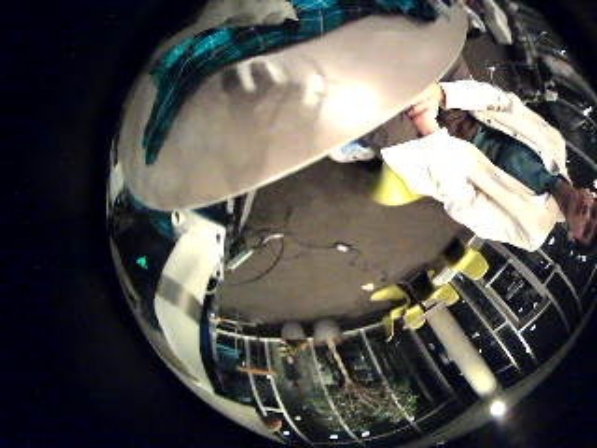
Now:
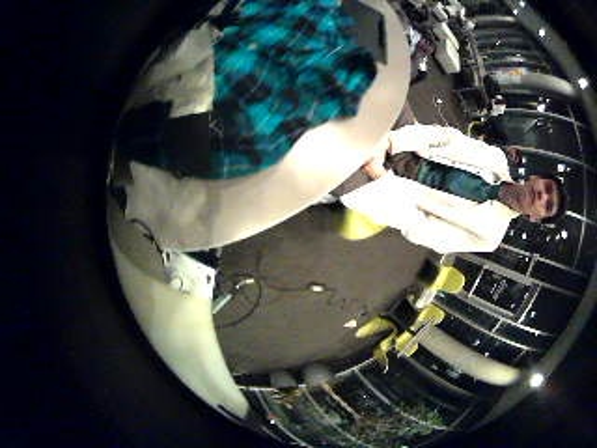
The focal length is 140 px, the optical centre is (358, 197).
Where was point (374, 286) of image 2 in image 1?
[398, 254]
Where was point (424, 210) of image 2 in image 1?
[474, 184]
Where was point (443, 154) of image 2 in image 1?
[502, 120]
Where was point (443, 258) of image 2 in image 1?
[472, 239]
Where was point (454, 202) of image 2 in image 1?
[509, 183]
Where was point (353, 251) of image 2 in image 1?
[384, 216]
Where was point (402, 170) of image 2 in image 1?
[454, 132]
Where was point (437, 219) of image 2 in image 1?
[486, 198]
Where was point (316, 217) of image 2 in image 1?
[352, 176]
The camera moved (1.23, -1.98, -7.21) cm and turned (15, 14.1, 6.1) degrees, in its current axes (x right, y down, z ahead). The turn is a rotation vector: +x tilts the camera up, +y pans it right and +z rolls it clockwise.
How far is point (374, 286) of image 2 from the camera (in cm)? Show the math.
Same point in image 1: (398, 254)
Lens distortion: too large to triangulate
Depth by eye ≈ 159.9 cm
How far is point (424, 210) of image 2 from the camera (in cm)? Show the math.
Same point in image 1: (474, 184)
Lens distortion: too large to triangulate
Depth by eye ≈ 51.8 cm
